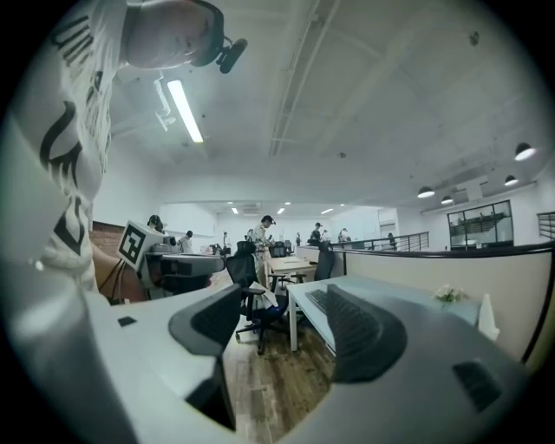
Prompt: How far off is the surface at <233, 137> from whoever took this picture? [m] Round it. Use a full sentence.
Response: The distance from the camera to the surface at <233, 137> is 2.48 m.

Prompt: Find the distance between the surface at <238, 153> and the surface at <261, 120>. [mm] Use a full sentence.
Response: Measured point to point, the surface at <238, 153> and the surface at <261, 120> are 1161 mm apart.

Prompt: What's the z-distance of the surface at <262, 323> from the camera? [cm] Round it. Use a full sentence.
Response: The camera sees the surface at <262, 323> at a depth of 125 cm.

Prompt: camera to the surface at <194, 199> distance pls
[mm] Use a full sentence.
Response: The surface at <194, 199> has a depth from the camera of 2769 mm.

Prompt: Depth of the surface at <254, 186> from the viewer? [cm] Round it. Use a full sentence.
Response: The camera sees the surface at <254, 186> at a depth of 307 cm.

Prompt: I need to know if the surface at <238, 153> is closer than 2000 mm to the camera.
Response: Nope.

